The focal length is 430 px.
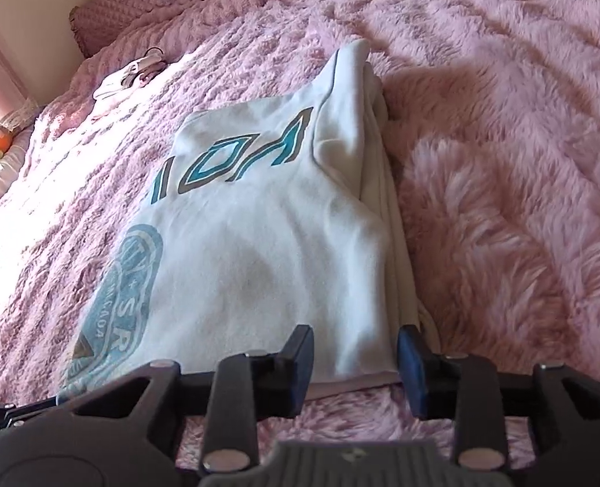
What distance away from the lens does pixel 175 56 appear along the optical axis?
4.866 feet

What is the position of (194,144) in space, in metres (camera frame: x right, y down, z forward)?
(-0.107, -0.098, 0.419)

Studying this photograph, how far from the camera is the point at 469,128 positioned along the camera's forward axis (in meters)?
0.262

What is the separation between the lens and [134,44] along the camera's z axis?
1.634 metres

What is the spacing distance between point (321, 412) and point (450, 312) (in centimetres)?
6.8

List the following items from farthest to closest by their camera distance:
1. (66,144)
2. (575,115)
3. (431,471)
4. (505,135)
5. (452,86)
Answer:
(66,144)
(452,86)
(505,135)
(575,115)
(431,471)

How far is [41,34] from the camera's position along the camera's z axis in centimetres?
172.6

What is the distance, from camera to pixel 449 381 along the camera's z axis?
85 mm

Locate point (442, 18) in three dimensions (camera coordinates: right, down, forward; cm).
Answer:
(15.2, -25.1, 41.5)

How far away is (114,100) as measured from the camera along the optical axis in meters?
1.299

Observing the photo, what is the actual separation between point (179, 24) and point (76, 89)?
51.9cm

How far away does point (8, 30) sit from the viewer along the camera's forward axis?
4.959 feet

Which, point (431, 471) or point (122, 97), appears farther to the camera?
point (122, 97)

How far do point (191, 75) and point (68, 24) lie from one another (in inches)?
66.28

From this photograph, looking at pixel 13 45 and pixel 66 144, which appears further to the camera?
pixel 13 45

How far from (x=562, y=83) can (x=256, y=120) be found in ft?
0.871

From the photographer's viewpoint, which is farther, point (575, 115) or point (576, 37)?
point (576, 37)

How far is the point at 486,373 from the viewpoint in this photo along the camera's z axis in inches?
3.14

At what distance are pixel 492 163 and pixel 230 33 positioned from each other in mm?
1194

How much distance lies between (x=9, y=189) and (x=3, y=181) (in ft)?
0.170

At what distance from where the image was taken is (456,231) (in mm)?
193

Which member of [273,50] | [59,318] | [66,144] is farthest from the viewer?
[66,144]

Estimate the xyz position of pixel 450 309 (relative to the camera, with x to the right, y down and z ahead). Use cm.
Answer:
(6.1, 2.7, 17.0)
